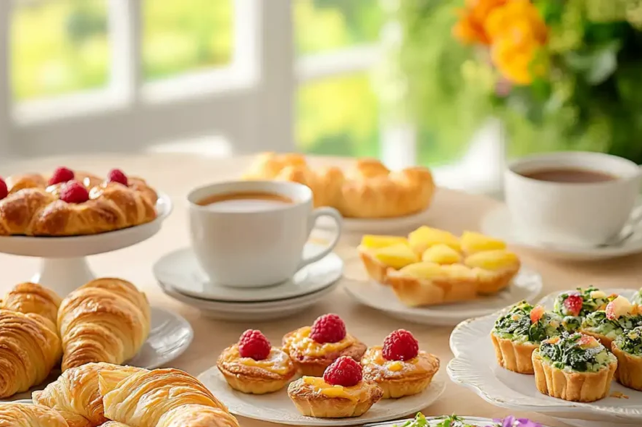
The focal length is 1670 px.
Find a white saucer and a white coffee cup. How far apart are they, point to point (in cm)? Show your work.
White saucer: at (293, 415), depth ≈ 109.0 cm
White coffee cup: at (255, 234), depth ≈ 130.2 cm
Gap across the image ≈ 12.9 cm
Depth gap = 130.2 - 109.0 = 21.2 cm
Distance = √(gap across the image² + depth gap²) = √(12.9² + 21.2²) = 24.8 cm
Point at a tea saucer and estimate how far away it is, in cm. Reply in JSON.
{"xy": [202, 286], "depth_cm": 131.5}
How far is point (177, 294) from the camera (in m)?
1.305
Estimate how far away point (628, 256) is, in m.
1.462
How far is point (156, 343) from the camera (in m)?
1.226
